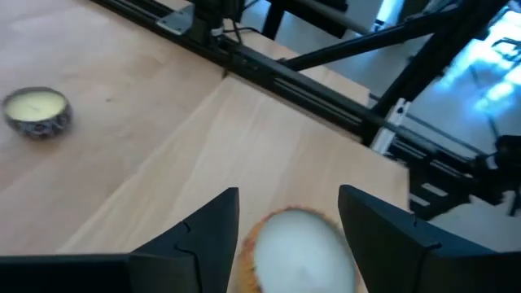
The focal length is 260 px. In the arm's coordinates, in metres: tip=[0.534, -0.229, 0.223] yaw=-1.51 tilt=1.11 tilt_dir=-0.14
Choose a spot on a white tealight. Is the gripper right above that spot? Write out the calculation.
White tealight: pixel (35, 106)
Spot straight below the gripper: below the picture
Gap right in the picture ≈ -0.222 m
Gap up in the picture ≈ 0.183 m
Picture right, in the arm's axes = (cos(yaw), sin(yaw)) = (cos(-1.51), sin(-1.51)) = (0.061, -0.998)
Picture up, in the arm's axes = (-sin(yaw), cos(yaw)) = (0.998, 0.061)
Move = gap right × picture right + gap up × picture up = -0.222 × (0.061, -0.998) + 0.183 × (0.998, 0.061) = (0.169, 0.233) m
New position = tip + move = (0.534, -0.229) + (0.169, 0.233) = (0.703, 0.004) m
Length of the move = √(0.169² + 0.233²) = 0.288 m
Lined up (within 0.02 m)? 0.288 ≥ 0.02, so no
